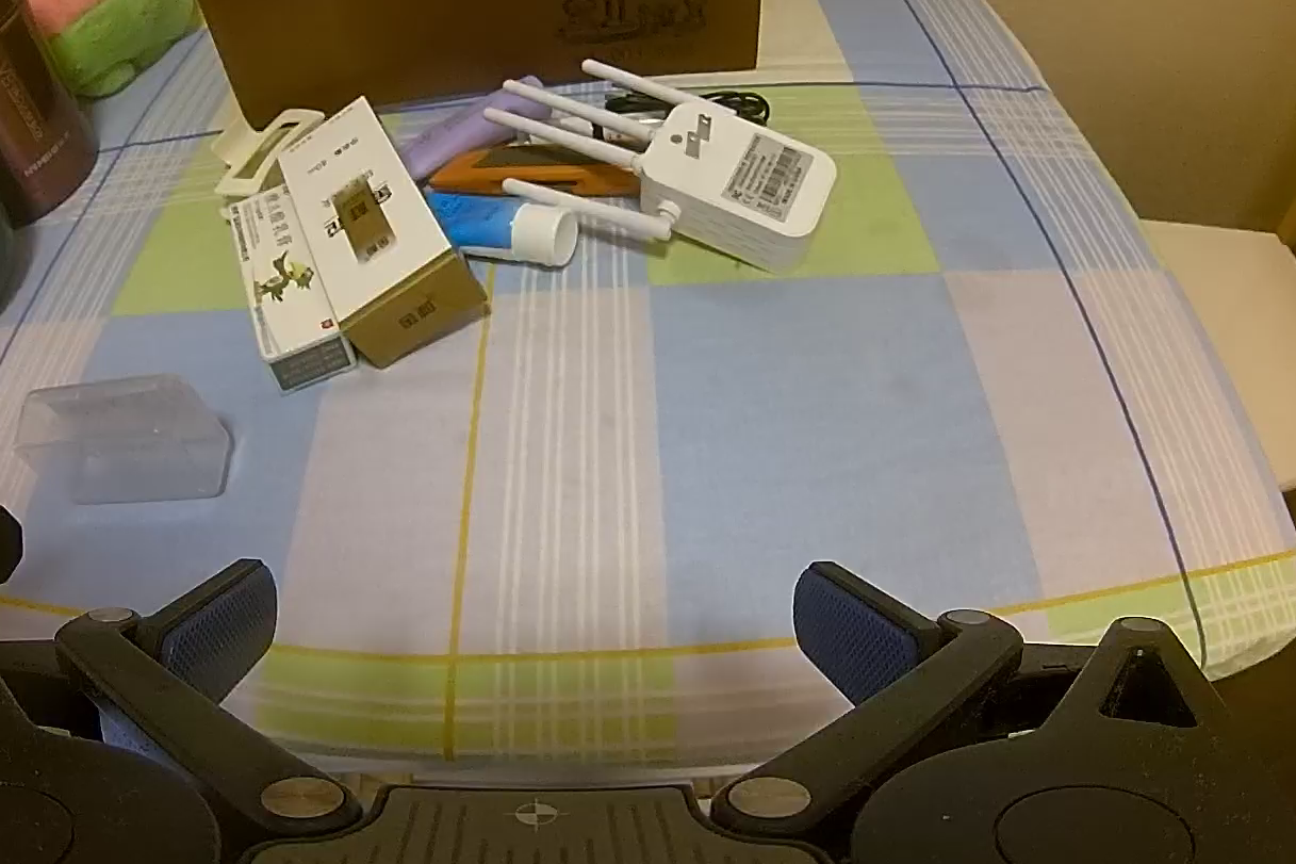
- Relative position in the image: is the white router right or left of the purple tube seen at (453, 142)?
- Right
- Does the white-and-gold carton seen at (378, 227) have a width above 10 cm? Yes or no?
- No
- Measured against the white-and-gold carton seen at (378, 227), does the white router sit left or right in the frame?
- Right
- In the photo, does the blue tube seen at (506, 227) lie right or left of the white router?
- Left
